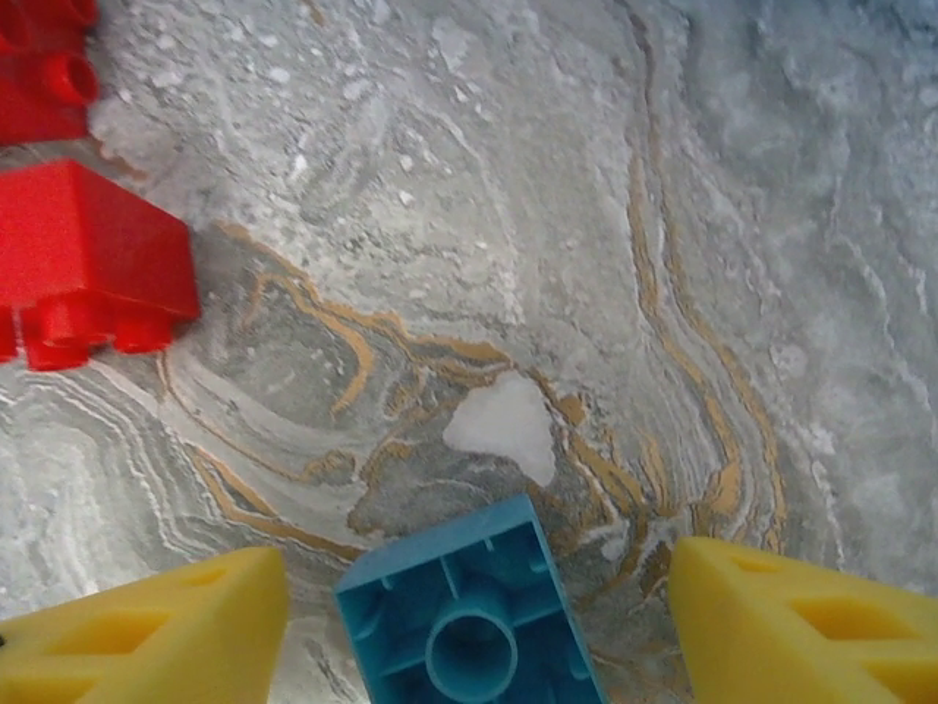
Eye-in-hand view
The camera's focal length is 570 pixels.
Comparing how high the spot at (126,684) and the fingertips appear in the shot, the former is lower.
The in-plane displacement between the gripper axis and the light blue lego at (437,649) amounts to 0.6 centimetres to the left and 0.5 centimetres down.
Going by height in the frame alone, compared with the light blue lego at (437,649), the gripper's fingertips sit higher.
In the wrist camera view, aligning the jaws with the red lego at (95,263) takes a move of 5.5 centimetres to the left and 4.9 centimetres up.
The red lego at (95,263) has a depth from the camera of 8.1 centimetres.
